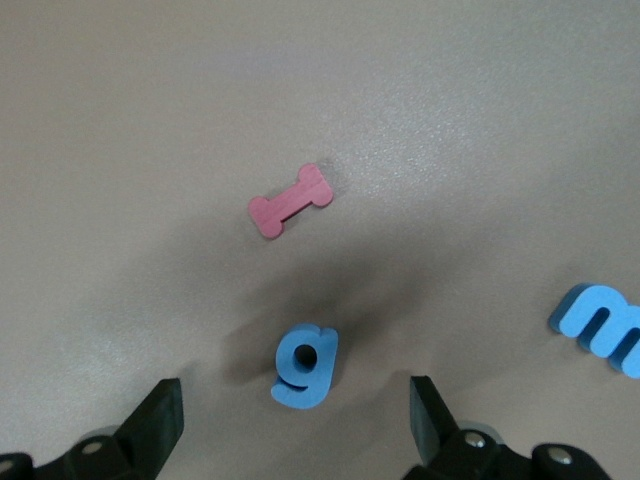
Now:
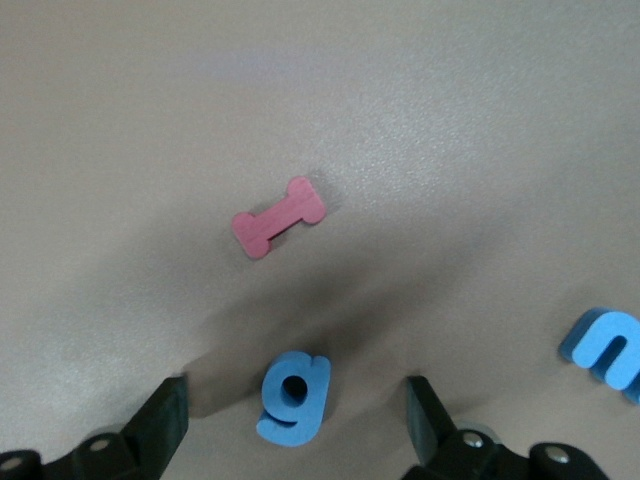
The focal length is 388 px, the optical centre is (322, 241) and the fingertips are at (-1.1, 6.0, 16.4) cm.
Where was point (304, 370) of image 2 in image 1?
[314, 339]
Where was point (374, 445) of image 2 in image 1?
[378, 420]
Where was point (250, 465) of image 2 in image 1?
[265, 427]
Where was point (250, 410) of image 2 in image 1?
[265, 377]
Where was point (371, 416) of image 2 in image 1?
[375, 393]
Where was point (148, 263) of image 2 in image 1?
[172, 245]
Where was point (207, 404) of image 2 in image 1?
[226, 372]
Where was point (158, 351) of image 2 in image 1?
[182, 323]
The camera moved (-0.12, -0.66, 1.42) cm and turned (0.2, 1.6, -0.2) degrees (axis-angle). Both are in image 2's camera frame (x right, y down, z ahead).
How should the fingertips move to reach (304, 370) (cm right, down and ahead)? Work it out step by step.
Match in image 1: (314, 339)
Lens distortion: small
With the camera's turn undone = (314, 339) rotated by (-0.2, -1.6, 0.2) degrees = (303, 340)
Disparity in y = 340 − 370 = -30 px
Pixels from centre = 340 − 241 = 99 px
Depth = (focal length × move down − pixels from centre × move ahead) / disparity = (388 × (-0.66) − 99 × 1.42) / (-30) = (-256.08 − 140.58) / (-30) = -396.66 / (-30) = 13.2 cm
Right of the camera = (x − centre x) × depth / focal length = (304 − 322) × 13.2 / 388 = -0.6 cm
Down from the camera = (y − centre y) × depth / focal length = (370 − 241) × 13.2 / 388 = 4.4 cm
Offset = (right, down, depth) − fingertips = (-0.6, 4.4, 13.2) − (-1.1, 6.0, 16.4) = (0.5, -1.6, -3.2) cm
If I closed now, would that point be between the fingertips? no
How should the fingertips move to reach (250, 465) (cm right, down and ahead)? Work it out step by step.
Match in image 1: (265, 427)
Lens distortion: small
With the camera's turn undone = (265, 427) rotated by (-0.2, -1.6, 0.2) degrees = (253, 429)
Disparity in y = 429 − 465 = -36 px
Pixels from centre = 429 − 241 = 188 px
Depth = (focal length × move down − pixels from centre × move ahead) / disparity = (388 × (-0.66) − 188 × 1.42) / (-36) = (-256.08 − 266.96) / (-36) = -523.04 / (-36) = 14.5 cm
Right of the camera = (x − centre x) × depth / focal length = (250 − 322) × 14.5 / 388 = -2.7 cm
Down from the camera = (y − centre y) × depth / focal length = (465 − 241) × 14.5 / 388 = 8.4 cm
Offset = (right, down, depth) − fingertips = (-2.7, 8.4, 14.5) − (-1.1, 6.0, 16.4) = (-1.6, 2.4, -1.9) cm
If I closed now, would that point be between the fingertips? no
